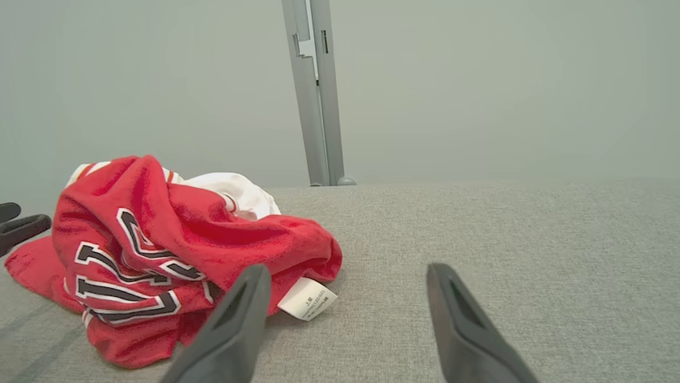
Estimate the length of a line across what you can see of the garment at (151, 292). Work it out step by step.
Actual size ≈ 17.1 cm
Edge pixels: (102, 356), (242, 177)
Apparent size = sqrt((242 - 102)^2 + (356 - 177)^2) = 227 px
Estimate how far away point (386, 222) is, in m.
0.364
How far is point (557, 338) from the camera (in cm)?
23.3
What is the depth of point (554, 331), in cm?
23.8
